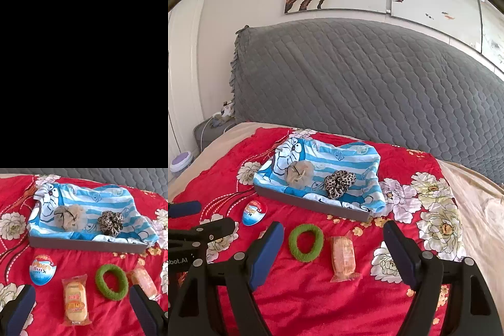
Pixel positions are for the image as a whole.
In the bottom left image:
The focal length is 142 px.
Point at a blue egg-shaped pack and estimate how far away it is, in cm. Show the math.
Location: (43, 270)
Edge pixels: (31, 263), (52, 277)
Apparent span = √((52 − 31)² + (277 − 263)²) = 25 px
Physical span ≈ 4.5 cm
Distance = focal length × physical span ÷ apparent span = 142 × 4.5 ÷ 25 = 25.6 cm
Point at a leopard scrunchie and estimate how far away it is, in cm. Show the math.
Location: (110, 223)
Edge pixels: (97, 221), (122, 225)
Apparent span = √((122 − 97)² + (225 − 221)²) = 25 px
Physical span ≈ 6.3 cm
Distance = focal length × physical span ÷ apparent span = 142 × 6.3 ÷ 25 = 35.8 cm
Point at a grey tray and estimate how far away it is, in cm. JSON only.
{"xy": [85, 245], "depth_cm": 30.3}
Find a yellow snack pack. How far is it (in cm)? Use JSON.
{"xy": [75, 301], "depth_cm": 22.3}
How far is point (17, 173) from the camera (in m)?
0.53
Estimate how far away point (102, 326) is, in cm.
21.4
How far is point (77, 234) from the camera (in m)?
0.29
